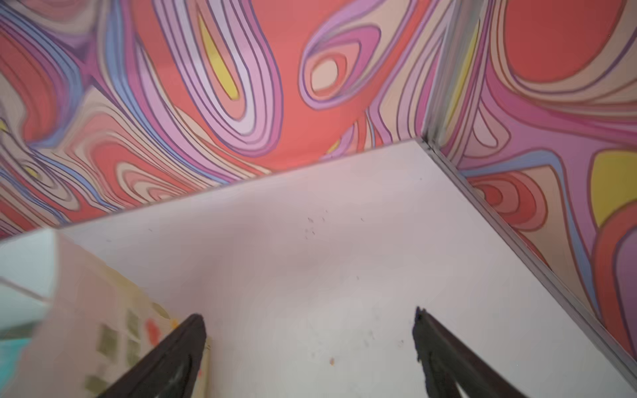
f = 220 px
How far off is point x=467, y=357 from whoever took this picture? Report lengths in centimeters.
6.6 centimeters
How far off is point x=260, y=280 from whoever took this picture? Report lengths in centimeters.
38.3 centimeters
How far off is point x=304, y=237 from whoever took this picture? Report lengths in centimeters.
42.4 centimeters
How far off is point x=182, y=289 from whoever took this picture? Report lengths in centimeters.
39.3 centimeters
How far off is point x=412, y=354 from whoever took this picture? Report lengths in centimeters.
28.9 centimeters
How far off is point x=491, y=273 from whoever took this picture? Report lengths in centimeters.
33.4 centimeters
